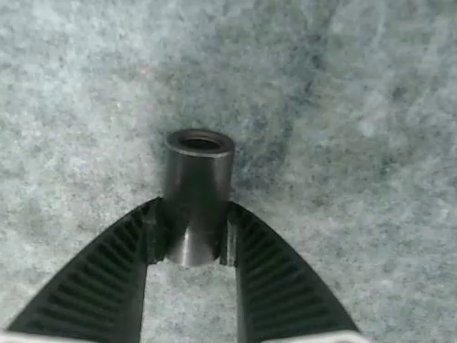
how wide the dark metal sleeve @ (197,181) is? (Unit: centimetres) Roughly is fine.
2

From end to end, how long is the dark metal sleeve @ (197,181)? (Unit: centimetres) Roughly is fine.
4

